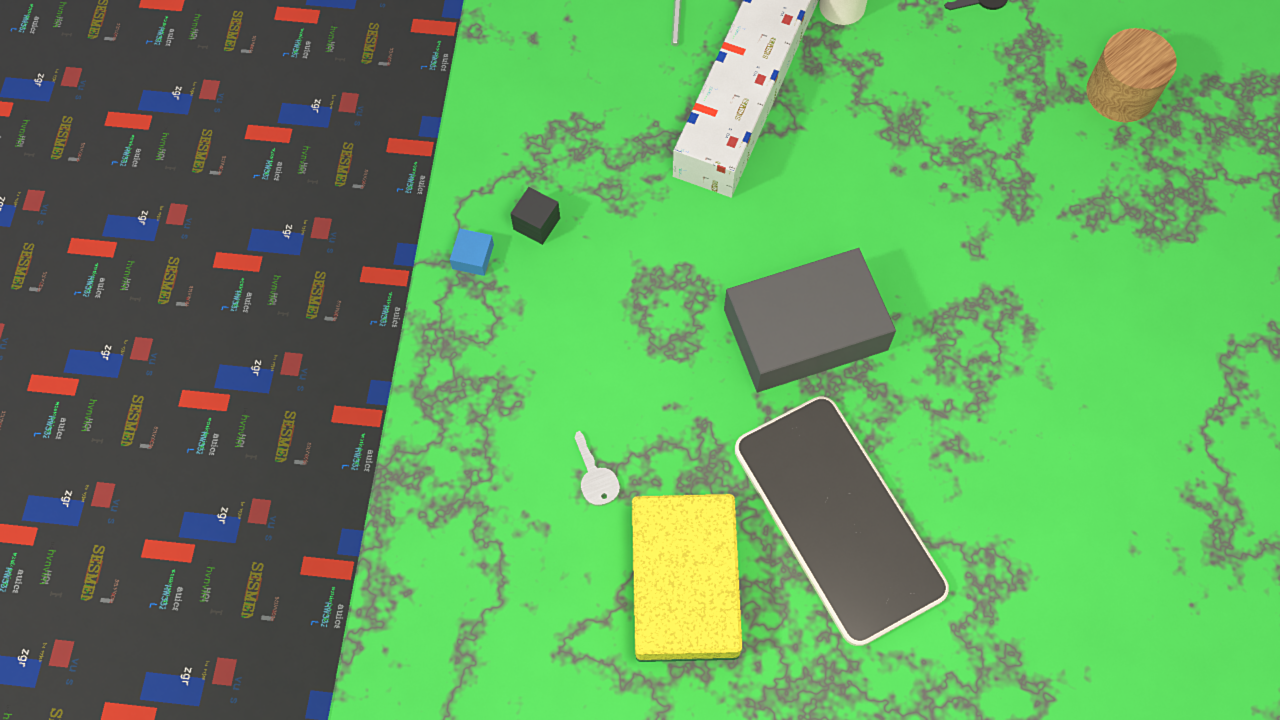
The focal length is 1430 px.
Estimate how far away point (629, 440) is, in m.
0.938
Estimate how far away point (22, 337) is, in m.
1.734
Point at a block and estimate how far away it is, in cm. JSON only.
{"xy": [472, 252], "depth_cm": 97.5}
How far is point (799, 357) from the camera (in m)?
0.922
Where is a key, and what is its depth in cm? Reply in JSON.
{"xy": [596, 478], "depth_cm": 92.5}
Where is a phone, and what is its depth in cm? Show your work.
Location: (841, 521)
Endpoints: (780, 415), (903, 623)
Size in the image = sqrt((903 - 780)^2 + (623 - 415)^2) = 242 px
Physical size ≈ 15.4 cm
Depth = focal length * physical size / size in the image = 1430 * 15.4 / 242 = 91.0 cm
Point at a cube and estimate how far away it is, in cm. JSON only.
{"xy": [535, 215], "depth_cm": 97.5}
